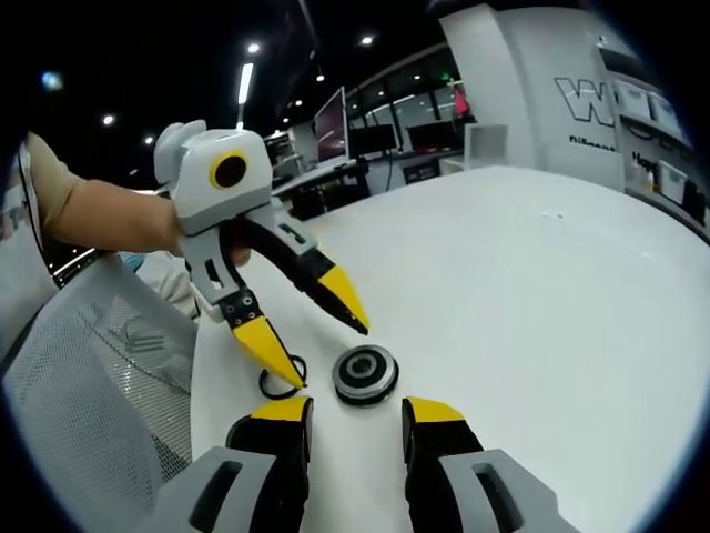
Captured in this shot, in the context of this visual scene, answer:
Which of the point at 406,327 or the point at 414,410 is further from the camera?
the point at 406,327

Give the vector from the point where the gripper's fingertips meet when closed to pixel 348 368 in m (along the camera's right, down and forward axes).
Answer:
(-0.010, -0.006, 0.018)

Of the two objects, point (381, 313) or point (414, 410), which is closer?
point (414, 410)

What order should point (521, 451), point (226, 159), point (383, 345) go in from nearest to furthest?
point (521, 451)
point (226, 159)
point (383, 345)

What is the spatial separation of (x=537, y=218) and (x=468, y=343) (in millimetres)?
314

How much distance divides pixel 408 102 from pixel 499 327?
3.877m

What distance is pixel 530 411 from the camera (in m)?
0.097

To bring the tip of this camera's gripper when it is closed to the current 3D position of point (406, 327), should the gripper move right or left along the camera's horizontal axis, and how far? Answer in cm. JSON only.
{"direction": "right", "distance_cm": 3.7}

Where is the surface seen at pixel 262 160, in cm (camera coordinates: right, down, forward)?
(-6.5, -8.3, 13.7)

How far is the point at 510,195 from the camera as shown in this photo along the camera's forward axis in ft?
1.418

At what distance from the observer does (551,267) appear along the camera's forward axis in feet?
0.652

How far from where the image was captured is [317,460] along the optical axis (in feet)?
0.359

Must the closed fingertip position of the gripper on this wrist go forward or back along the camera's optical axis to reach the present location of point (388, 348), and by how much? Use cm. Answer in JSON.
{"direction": "forward", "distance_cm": 5.1}

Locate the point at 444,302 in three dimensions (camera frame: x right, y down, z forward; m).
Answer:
(0.079, 0.019, 0.205)

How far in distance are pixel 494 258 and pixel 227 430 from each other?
1.032 feet

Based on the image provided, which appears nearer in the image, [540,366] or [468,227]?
[540,366]

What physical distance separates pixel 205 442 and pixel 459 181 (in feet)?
2.591

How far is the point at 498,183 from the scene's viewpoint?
21.35 inches

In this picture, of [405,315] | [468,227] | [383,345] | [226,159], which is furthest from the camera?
[468,227]

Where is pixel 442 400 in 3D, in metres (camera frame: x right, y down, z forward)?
(0.053, 0.074, 0.127)

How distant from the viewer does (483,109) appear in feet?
4.748

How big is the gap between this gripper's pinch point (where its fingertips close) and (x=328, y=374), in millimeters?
50

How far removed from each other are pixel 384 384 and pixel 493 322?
0.345 feet

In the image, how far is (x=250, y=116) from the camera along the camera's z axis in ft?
10.187

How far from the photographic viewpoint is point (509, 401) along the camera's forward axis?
4.30 inches

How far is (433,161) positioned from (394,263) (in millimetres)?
1947

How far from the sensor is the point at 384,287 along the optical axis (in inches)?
9.77
